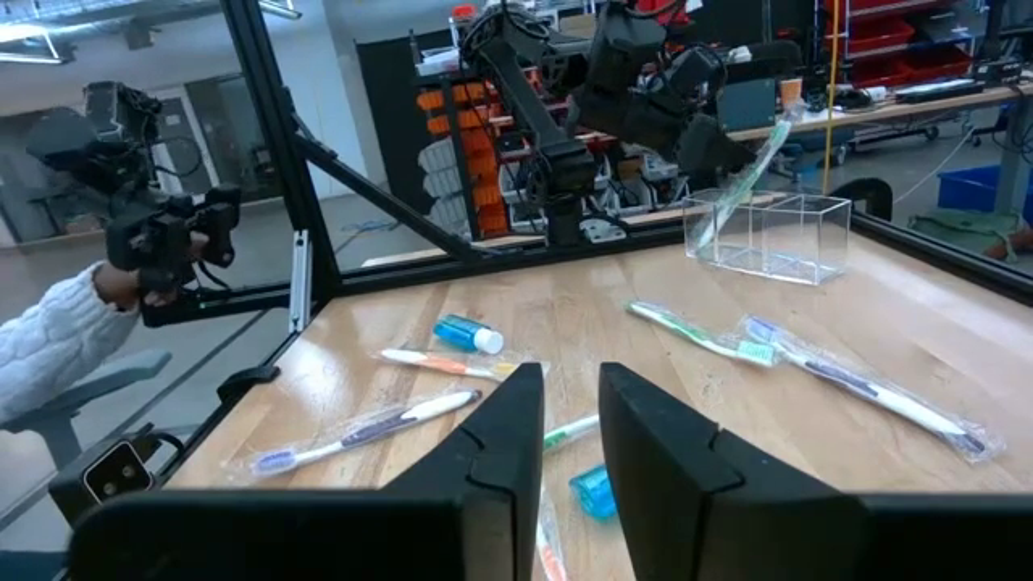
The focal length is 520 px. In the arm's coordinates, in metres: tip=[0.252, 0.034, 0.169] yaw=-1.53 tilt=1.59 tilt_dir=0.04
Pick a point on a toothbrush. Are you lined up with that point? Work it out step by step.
Toothbrush: pixel (281, 460)
Going straight down, the gripper lands: below the image
Error right in the image: about -0.228 m
Error up in the image: about 0.235 m
Image right, in the arm's axes = (cos(yaw), sin(yaw)) = (cos(-1.53), sin(-1.53)) = (0.041, -0.999)
Image up, in the arm's axes = (-sin(yaw), cos(yaw)) = (0.999, 0.041)
Move = error right * image right + error up * image up = -0.228 * (0.041, -0.999) + 0.235 * (0.999, 0.041) = (0.225, 0.237) m
Target = tip + move = (0.252, 0.034) + (0.225, 0.237) = (0.477, 0.271) m
Distance to move = sqrt(0.225^2 + 0.237^2) = 0.327 m
Lined up (within 0.02 m)? 0.327 >= 0.02, so no
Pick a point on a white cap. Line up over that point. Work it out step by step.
White cap: pixel (489, 341)
Going straight down, the gripper lands: below the image
Error right in the image: about -0.071 m
Error up in the image: about 0.375 m
Image right, in the arm's axes = (cos(yaw), sin(yaw)) = (cos(-1.53), sin(-1.53)) = (0.041, -0.999)
Image up, in the arm's axes = (-sin(yaw), cos(yaw)) = (0.999, 0.041)
Move = error right * image right + error up * image up = -0.071 * (0.041, -0.999) + 0.375 * (0.999, 0.041) = (0.372, 0.086) m
Target = tip + move = (0.252, 0.034) + (0.372, 0.086) = (0.624, 0.120) m
Distance to move = sqrt(0.372^2 + 0.086^2) = 0.382 m
Lined up to begin with (within 0.02 m)? 0.382 >= 0.02, so no
